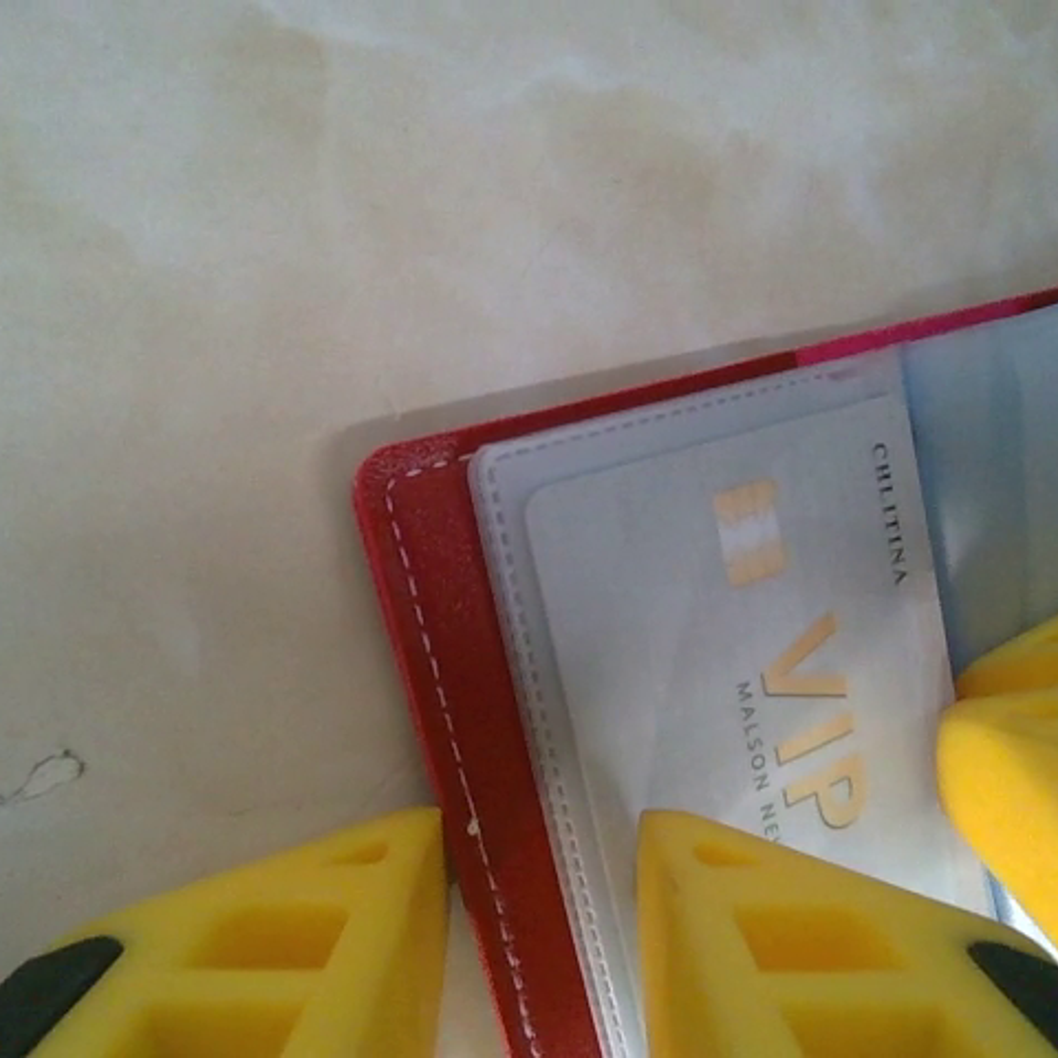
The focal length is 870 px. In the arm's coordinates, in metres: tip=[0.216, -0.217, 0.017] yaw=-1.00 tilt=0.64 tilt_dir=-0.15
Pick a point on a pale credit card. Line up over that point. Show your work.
Pale credit card: at (726, 640)
Spot straight below the gripper: (541, 852)
Gap right in the picture ~ 0.021 m
Gap up in the picture ~ 0.022 m
Picture right, in the arm's axes = (cos(yaw), sin(yaw)) = (cos(-1.00), sin(-1.00)) = (0.540, -0.841)
Picture up, in the arm's axes = (-sin(yaw), cos(yaw)) = (0.841, 0.540)
Move = gap right * picture right + gap up * picture up = 0.021 * (0.540, -0.841) + 0.022 * (0.841, 0.540) = (0.030, -0.006) m
Target = tip + move = (0.216, -0.217) + (0.030, -0.006) = (0.246, -0.223) m
Distance to move = sqrt(0.030**2 + (-0.006)**2) = 0.031 m
Lined up before moving (within 0.02 m)? 0.031 >= 0.02, so no
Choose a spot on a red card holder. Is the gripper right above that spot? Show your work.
Red card holder: at (422, 640)
Spot straight below the gripper: (541, 852)
Gap right in the picture ~ -0.012 m
Gap up in the picture ~ 0.023 m
Picture right, in the arm's axes = (cos(yaw), sin(yaw)) = (cos(-1.00), sin(-1.00)) = (0.540, -0.841)
Picture up, in the arm's axes = (-sin(yaw), cos(yaw)) = (0.841, 0.540)
Move = gap right * picture right + gap up * picture up = -0.012 * (0.540, -0.841) + 0.023 * (0.841, 0.540) = (0.013, 0.023) m
Target = tip + move = (0.216, -0.217) + (0.013, 0.023) = (0.229, -0.194) m
Distance to move = sqrt(0.013**2 + 0.023**2) = 0.026 m
Lined up (within 0.02 m)? 0.026 >= 0.02, so no
